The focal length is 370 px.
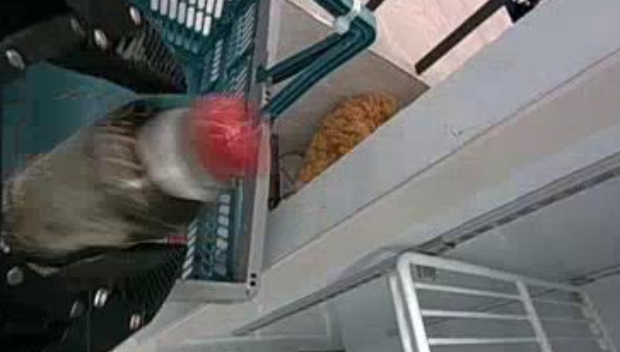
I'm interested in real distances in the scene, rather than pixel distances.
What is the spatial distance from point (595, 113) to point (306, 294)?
259 mm

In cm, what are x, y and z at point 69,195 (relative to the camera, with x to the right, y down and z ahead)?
(-9.1, 0.7, 14.0)

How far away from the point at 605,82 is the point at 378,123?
38.62 inches

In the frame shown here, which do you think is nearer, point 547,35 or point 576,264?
point 547,35

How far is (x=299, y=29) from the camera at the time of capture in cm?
95.1

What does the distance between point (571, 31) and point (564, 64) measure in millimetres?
14

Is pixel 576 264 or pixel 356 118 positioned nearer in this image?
pixel 576 264

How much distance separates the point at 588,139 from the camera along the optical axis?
168 millimetres

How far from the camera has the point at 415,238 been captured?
0.821ft

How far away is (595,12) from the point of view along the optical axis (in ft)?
0.44

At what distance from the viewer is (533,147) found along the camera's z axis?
171 mm

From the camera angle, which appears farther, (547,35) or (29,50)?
(547,35)

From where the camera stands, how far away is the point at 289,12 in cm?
90.7

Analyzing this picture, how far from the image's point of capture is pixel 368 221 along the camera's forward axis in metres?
0.22

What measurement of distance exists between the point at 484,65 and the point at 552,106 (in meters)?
0.04

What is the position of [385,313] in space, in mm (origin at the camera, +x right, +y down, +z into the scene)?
(88, 162, 439)

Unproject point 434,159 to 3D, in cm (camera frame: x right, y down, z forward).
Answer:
(6.0, -0.8, 17.7)

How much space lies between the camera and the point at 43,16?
10.9 cm

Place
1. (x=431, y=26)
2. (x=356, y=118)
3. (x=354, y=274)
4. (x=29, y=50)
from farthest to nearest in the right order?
(x=431, y=26) → (x=356, y=118) → (x=354, y=274) → (x=29, y=50)

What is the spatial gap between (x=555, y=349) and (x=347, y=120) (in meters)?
0.80

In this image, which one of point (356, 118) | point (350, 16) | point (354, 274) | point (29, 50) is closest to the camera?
point (29, 50)

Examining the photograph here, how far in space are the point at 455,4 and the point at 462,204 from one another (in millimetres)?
2263

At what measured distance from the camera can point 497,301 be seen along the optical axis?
1.080ft
